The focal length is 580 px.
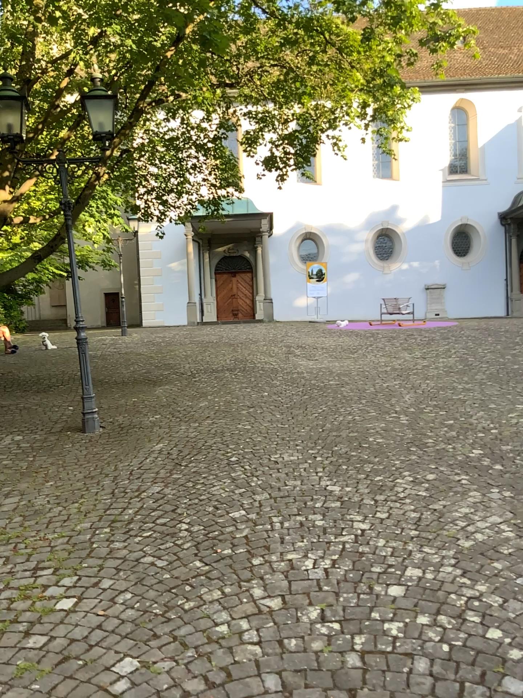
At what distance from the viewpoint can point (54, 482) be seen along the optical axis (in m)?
4.34

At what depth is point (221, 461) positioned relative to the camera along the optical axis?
4.48 m

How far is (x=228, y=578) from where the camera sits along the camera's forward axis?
8.62 feet

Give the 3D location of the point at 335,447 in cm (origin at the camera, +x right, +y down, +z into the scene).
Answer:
(60, 85, 465)

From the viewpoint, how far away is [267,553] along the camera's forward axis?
283cm

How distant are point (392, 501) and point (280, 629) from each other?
1.39 m

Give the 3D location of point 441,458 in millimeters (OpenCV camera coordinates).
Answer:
(1297, 836, 4152)

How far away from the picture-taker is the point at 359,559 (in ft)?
8.91

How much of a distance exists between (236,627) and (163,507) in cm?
145

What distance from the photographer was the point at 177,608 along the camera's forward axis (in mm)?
2416

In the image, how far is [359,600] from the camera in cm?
237

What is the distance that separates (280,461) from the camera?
172 inches

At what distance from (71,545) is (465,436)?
3084mm

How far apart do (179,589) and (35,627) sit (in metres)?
0.60

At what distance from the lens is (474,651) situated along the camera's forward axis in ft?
6.53

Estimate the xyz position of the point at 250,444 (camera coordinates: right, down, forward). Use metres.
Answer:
(-0.08, 0.87, 4.87)
